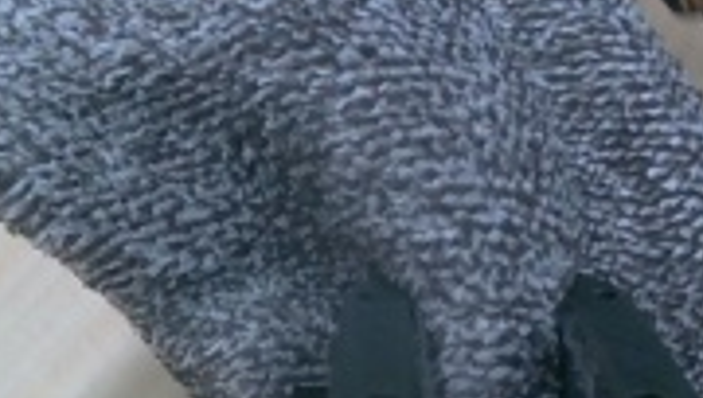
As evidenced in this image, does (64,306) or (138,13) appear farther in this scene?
(64,306)

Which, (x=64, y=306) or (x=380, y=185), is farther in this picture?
(x=64, y=306)

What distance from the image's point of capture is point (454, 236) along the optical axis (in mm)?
94

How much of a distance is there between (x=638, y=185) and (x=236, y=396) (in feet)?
0.187

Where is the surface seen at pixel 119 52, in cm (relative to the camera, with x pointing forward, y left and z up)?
(10.7, 2.8, 1.7)

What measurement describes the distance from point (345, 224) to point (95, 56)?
0.037 m

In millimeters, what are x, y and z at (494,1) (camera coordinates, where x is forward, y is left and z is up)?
(112, -19, 25)

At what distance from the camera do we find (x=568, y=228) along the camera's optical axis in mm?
98

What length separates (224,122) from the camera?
0.342ft

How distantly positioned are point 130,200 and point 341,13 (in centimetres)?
3.5

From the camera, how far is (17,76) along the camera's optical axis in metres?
0.108

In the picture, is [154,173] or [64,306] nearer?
[154,173]

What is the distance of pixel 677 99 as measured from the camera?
0.110m

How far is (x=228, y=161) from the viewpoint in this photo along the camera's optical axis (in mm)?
106

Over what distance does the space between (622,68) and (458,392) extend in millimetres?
50

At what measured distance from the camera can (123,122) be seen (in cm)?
10.7

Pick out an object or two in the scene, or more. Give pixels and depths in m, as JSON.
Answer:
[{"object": "grey knit", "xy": [392, 115], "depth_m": 0.098}]

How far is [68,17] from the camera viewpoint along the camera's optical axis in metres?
0.110
